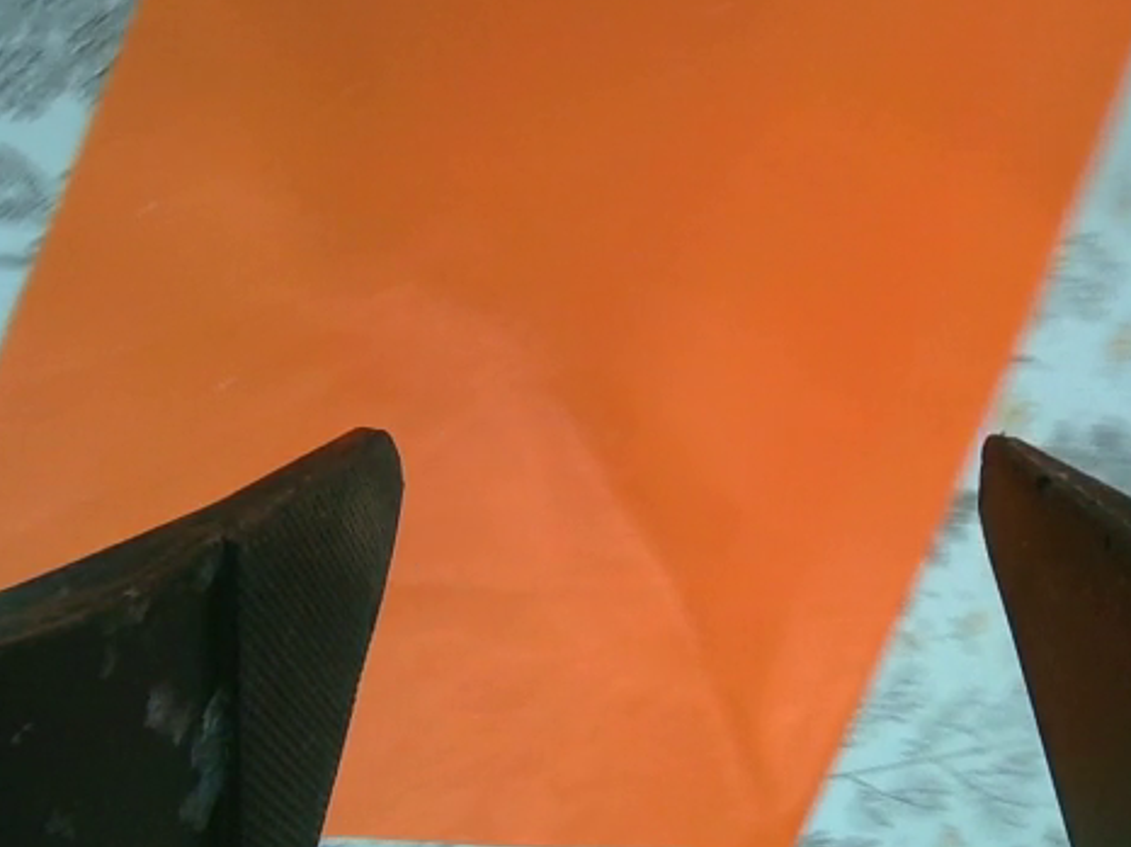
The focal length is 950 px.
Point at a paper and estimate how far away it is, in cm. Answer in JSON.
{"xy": [598, 122], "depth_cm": 25.8}
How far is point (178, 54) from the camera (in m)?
0.21
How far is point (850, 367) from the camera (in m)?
0.31
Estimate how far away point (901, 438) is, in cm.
32.9
